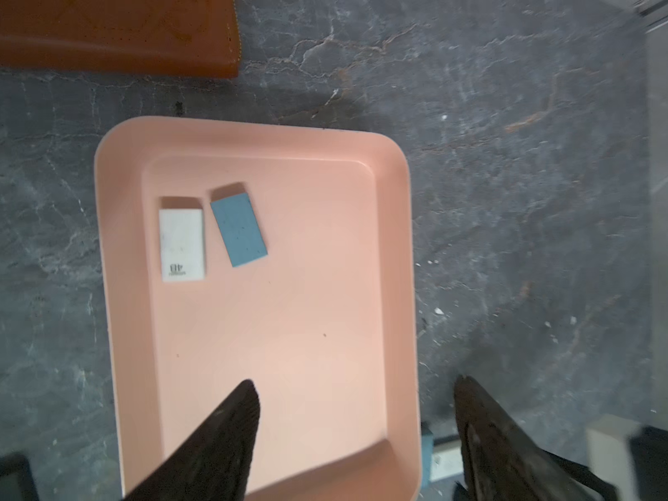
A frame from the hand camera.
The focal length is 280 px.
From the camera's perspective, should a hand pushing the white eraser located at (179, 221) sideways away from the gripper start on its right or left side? right
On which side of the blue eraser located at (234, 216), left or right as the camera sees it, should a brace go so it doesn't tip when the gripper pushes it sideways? left
